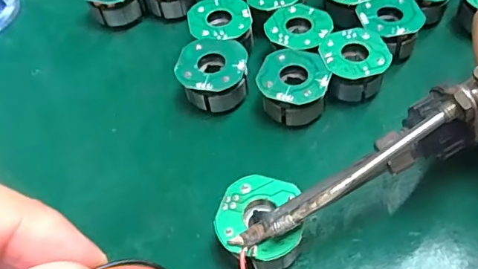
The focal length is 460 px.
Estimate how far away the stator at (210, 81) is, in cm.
21.3
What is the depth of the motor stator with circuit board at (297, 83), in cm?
20.8
